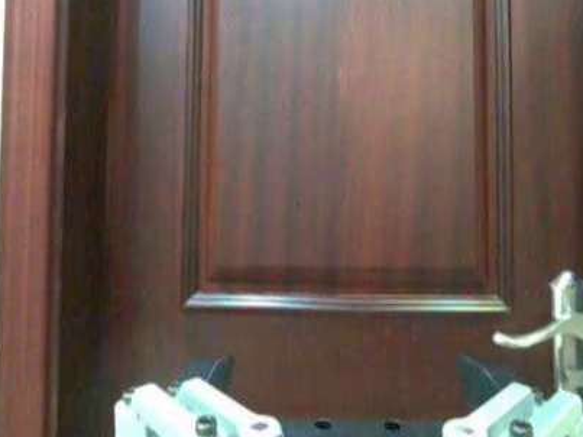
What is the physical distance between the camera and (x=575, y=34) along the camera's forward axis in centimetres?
58.1

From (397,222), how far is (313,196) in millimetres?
116

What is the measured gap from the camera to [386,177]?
0.624m

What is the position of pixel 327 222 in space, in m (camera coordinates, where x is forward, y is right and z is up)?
(0.637, 0.051, -0.003)

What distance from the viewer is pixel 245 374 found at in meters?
0.643

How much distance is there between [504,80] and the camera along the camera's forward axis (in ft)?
1.958

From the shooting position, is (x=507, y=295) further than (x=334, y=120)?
No

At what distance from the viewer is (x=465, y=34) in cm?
61.1

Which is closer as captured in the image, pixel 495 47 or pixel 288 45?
pixel 495 47

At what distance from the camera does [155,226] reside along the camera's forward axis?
679 mm

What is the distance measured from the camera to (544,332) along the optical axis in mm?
530

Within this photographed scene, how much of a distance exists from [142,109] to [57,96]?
120mm

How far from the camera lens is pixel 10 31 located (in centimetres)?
60.5

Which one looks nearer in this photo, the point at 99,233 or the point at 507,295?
the point at 507,295

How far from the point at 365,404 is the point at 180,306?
0.272 m

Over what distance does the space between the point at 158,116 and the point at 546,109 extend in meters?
0.528

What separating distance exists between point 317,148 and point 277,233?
104 millimetres

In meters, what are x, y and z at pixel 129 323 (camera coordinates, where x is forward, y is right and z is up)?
(0.679, -0.225, -0.110)

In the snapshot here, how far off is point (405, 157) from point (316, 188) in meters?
0.125

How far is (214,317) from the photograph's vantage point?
0.657 meters

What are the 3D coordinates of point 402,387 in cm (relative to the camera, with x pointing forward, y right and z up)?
(60.5, 14.7, -16.4)
